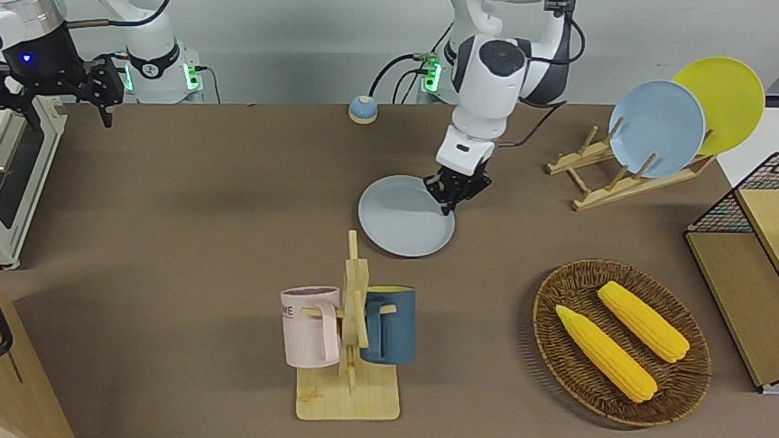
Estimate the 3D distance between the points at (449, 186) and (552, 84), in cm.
24.1
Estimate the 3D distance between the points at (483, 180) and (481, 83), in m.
0.248
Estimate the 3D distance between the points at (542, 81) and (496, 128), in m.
0.106
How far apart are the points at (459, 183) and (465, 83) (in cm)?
22.1
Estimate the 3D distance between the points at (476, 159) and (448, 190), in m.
0.138
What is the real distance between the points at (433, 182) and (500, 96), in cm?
22.3
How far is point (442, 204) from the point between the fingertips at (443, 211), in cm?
3.6
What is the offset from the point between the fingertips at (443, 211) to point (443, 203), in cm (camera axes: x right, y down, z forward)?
-0.9, -1.6, -4.2
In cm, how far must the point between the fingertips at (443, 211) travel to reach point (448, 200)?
5.0
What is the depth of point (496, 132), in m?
0.887
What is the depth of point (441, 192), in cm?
104.5
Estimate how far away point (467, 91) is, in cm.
84.6
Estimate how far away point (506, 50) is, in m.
0.820
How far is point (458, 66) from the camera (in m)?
0.891
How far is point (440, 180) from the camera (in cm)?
99.0
